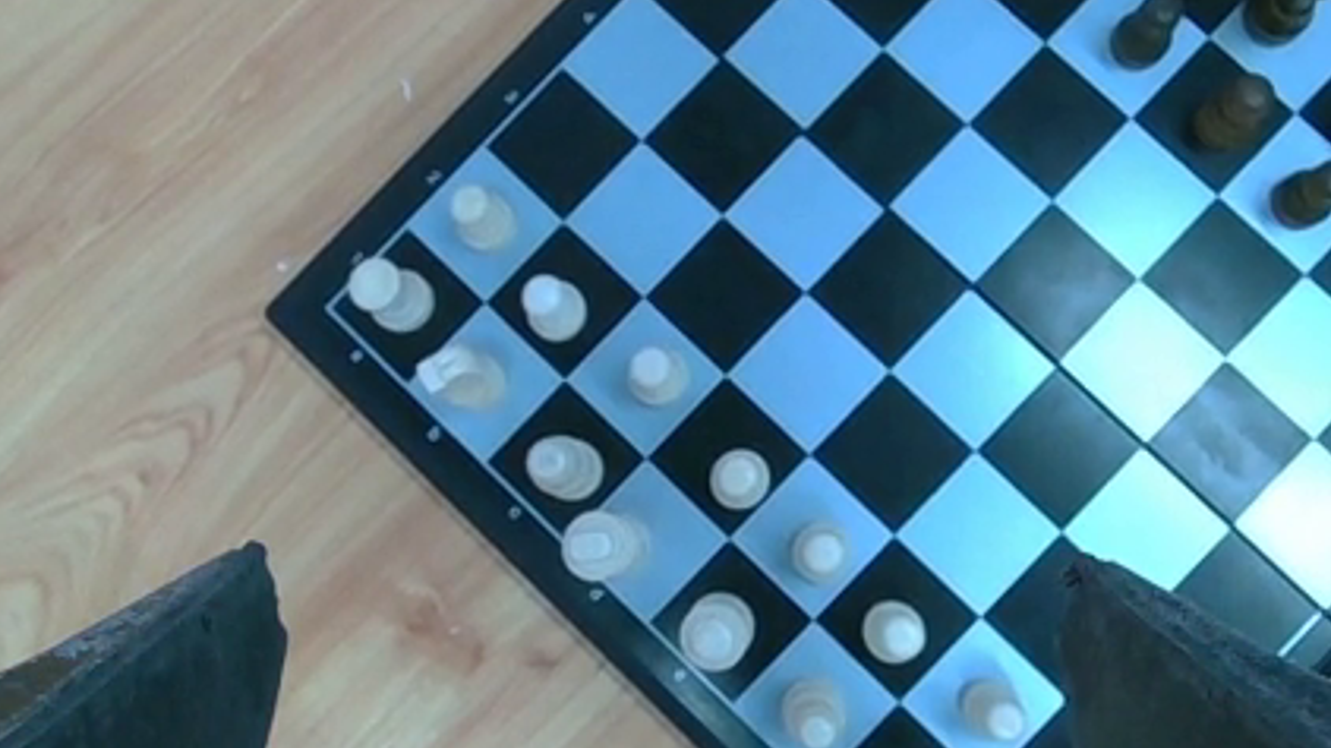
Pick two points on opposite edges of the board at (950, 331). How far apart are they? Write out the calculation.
Physical span ~ 24.4 cm
Endpoints: (625, 674), (1238, 29)
Span in pixels = sqrt((1238 - 625)**2 + (674 - 29)**2) = 890 px
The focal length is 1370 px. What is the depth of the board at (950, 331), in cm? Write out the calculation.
Depth = focal length * physical span / span in pixels = 1370 * 24.4 / 890 = 37.6 cm
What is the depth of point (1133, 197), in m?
0.372
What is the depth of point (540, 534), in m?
0.378
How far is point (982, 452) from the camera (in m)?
0.370
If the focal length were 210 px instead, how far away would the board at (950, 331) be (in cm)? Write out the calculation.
Depth = focal length * physical span / span in pixels = 210 * 24.4 / 890 = 5.8 cm
